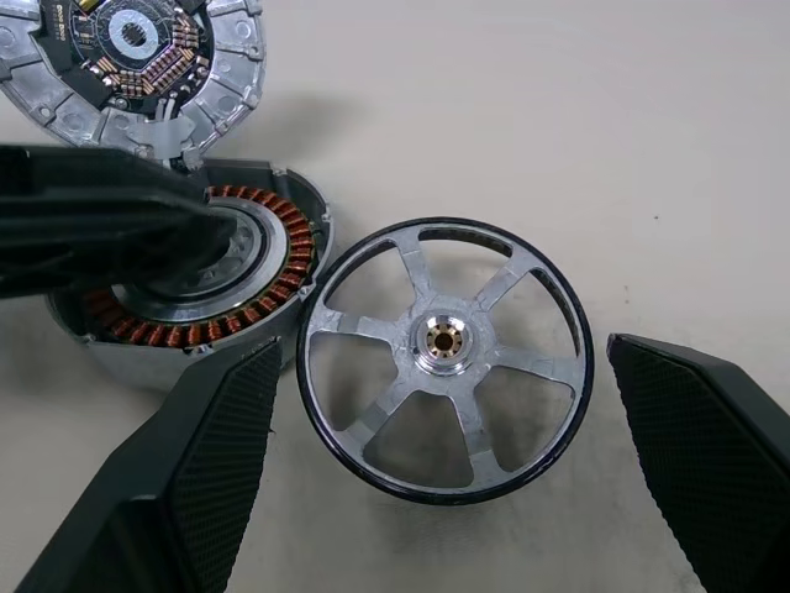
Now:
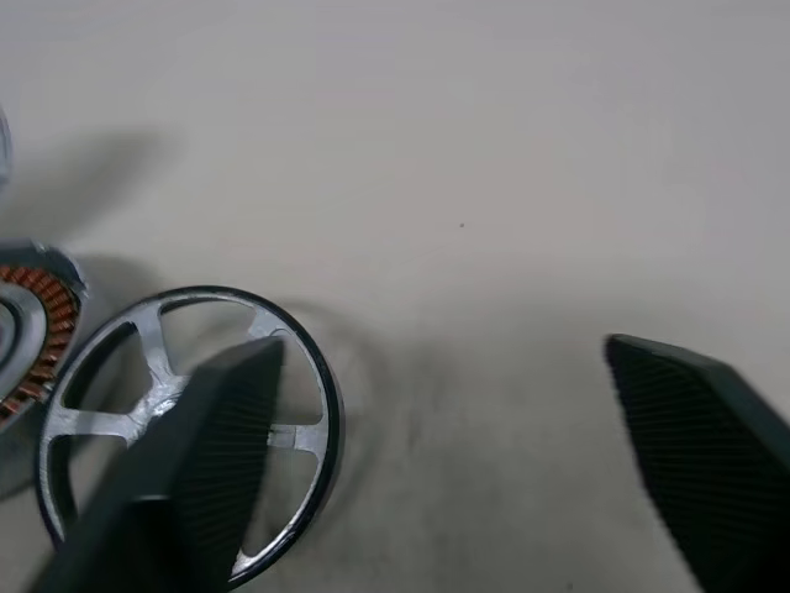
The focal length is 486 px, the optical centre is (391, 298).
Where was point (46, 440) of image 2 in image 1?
[308, 334]
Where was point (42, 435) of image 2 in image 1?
[305, 329]
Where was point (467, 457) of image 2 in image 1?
hidden
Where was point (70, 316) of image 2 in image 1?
[308, 235]
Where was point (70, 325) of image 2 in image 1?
[310, 242]
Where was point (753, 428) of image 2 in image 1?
on the gripper
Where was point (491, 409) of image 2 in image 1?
hidden
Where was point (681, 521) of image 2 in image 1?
on the gripper
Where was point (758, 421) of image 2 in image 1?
on the gripper
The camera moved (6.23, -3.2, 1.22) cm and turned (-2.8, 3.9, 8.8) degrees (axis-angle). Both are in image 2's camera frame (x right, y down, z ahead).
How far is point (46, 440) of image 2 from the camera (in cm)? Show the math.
Match in image 1: (308, 334)
Lens distortion: small
Without the rotation = (308, 334) rotated by (2.8, -3.9, -8.8) degrees = (279, 326)
Disparity in x = 279 − 46 = 233 px
Pixels from centre = 279 − 391 = -112 px
Depth = (focal length × move right − pixels from centre × move ahead) / disparity = (486 × 6.23 − (-112) × 1.22) / 233 = (3027.78 − (-136.64)) / 233 = 3164.42 / 233 = 13.6 cm
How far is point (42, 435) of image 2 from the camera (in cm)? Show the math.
Match in image 1: (305, 329)
Lens distortion: small
Without the rotation = (305, 329) rotated by (2.8, -3.9, -8.8) degrees = (275, 321)
Disparity in x = 275 − 42 = 233 px
Pixels from centre = 275 − 391 = -116 px
Depth = (focal length × move right − pixels from centre × move ahead) / disparity = (486 × 6.23 − (-116) × 1.22) / 233 = (3027.78 − (-141.52)) / 233 = 3169.3 / 233 = 13.6 cm
